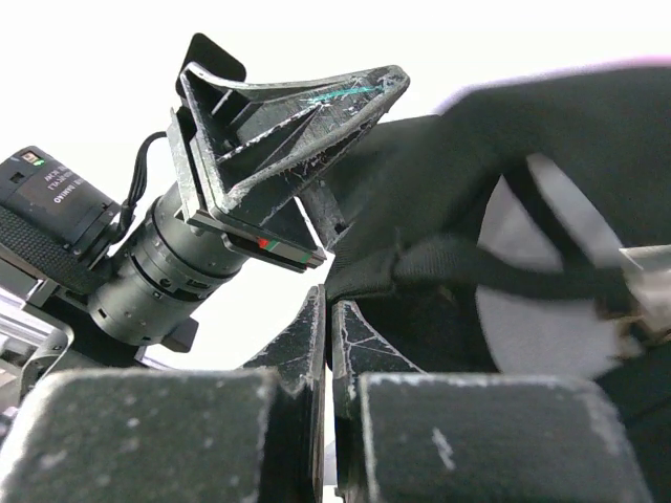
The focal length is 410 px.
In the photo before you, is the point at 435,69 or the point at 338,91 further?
the point at 435,69

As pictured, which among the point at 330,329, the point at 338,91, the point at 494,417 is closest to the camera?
the point at 494,417

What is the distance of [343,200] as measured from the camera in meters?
0.193

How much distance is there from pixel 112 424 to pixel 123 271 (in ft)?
0.683

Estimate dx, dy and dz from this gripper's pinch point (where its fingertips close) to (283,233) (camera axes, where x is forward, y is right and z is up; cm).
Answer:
(3.5, -2.1, 2.6)

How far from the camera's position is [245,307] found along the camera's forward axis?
2.161 feet

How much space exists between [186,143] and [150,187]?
0.402 meters

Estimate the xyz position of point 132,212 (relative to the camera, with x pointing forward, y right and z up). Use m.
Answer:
(0.231, -0.115, 0.023)

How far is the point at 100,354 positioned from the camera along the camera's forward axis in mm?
234

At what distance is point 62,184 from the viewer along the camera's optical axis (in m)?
0.207

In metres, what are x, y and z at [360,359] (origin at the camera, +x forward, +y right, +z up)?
(0.082, 0.005, -0.022)

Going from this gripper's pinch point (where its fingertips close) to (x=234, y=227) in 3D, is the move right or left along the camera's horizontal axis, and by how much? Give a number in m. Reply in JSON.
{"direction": "left", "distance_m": 0.040}

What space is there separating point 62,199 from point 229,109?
98 millimetres

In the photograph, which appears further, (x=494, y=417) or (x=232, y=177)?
(x=232, y=177)

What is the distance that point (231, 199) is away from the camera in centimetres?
15.5

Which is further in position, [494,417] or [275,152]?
[275,152]

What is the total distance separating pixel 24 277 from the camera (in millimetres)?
218

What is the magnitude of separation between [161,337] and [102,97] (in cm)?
38.2

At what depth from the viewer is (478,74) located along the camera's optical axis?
0.502m

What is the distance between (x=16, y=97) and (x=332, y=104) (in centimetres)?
51.8

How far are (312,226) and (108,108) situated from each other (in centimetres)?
42.7

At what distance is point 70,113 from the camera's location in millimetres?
498

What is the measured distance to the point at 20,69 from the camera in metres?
0.470

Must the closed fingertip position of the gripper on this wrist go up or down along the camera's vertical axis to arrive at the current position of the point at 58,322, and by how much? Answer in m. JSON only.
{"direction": "down", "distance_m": 0.022}

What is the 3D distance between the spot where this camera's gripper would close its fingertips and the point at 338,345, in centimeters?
5.8

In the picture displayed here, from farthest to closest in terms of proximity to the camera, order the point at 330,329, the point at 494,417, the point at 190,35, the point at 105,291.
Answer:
the point at 190,35, the point at 105,291, the point at 330,329, the point at 494,417

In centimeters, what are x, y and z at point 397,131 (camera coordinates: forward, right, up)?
(18.4, 2.8, 5.5)
